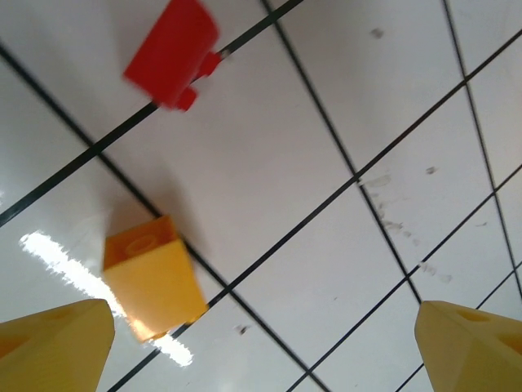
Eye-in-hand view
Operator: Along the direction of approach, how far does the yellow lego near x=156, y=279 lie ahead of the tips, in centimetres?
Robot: The yellow lego near x=156, y=279 is 3 cm ahead.
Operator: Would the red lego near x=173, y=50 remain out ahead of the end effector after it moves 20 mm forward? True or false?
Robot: true
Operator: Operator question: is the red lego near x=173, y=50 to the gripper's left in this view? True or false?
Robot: true
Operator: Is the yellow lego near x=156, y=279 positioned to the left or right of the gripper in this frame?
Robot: Left.
